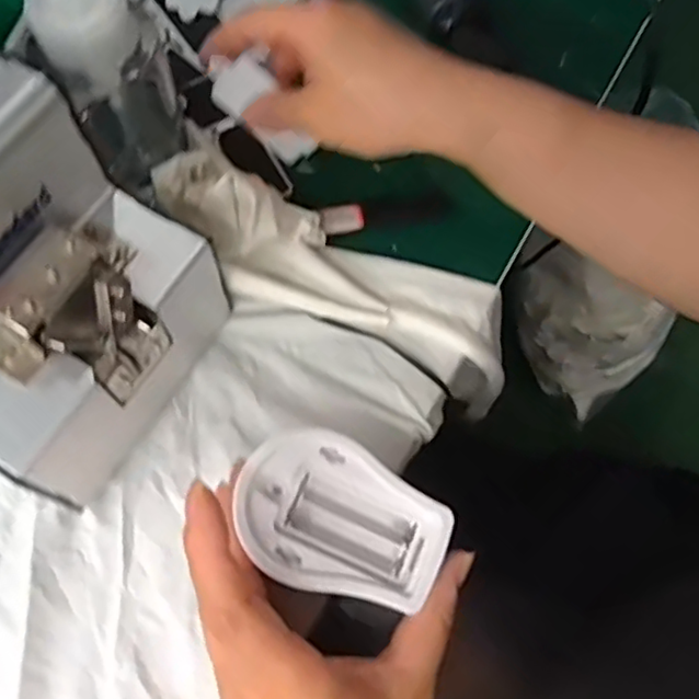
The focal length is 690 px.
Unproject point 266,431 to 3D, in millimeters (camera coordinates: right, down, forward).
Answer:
(-42, 41, 350)

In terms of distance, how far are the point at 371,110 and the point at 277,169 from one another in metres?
0.098

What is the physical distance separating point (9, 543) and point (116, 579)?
55 mm

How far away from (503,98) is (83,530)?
0.280 metres

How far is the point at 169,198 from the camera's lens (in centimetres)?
35.0

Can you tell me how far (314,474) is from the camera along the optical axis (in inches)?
11.80

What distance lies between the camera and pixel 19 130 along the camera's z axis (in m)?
0.254

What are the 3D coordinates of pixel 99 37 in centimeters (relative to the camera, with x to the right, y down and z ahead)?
(-10.8, -13.4, 28.9)

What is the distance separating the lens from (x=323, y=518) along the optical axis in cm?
30.5

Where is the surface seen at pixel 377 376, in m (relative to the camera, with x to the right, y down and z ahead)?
(0.014, 0.014, 0.364)

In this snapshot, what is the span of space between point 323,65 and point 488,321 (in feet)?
0.522

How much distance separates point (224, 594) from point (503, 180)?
0.741 ft

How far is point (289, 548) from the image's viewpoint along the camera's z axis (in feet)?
0.938

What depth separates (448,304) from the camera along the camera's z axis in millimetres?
376

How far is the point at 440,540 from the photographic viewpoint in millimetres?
294

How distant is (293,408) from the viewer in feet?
1.159

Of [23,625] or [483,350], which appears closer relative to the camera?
[23,625]

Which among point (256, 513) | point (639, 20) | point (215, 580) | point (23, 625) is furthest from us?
point (639, 20)

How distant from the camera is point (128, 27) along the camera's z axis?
0.292 metres

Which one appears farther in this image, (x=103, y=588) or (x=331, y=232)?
(x=331, y=232)

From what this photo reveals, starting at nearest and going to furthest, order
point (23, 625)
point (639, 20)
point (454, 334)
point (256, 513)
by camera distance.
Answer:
point (256, 513) → point (23, 625) → point (454, 334) → point (639, 20)

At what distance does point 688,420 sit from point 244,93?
3.088 feet

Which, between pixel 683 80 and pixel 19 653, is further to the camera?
pixel 683 80
